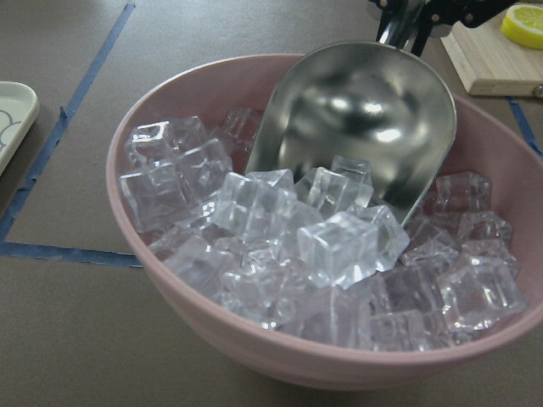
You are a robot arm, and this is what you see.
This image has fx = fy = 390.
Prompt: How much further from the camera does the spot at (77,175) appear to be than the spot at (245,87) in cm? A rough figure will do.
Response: 6 cm.

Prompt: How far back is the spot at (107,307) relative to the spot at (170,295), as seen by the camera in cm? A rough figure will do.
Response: 9 cm.

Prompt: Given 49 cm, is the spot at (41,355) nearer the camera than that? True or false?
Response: True.

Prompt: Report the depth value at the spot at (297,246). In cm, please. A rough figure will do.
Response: 17 cm.

